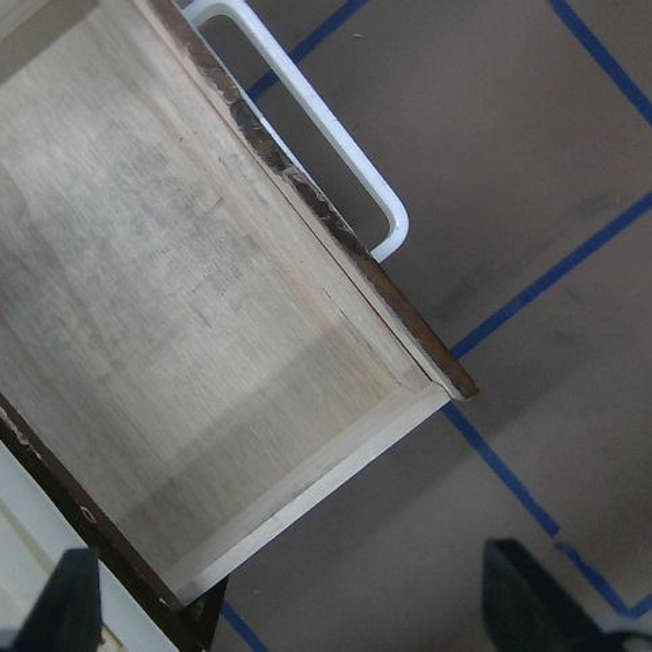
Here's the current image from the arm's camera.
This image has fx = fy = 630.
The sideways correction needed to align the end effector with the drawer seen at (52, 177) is 122 mm left.
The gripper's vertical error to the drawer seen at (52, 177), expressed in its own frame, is 126 mm up.
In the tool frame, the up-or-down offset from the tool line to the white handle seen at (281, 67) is 178 mm up.
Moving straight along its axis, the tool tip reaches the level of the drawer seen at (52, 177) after 218 mm.
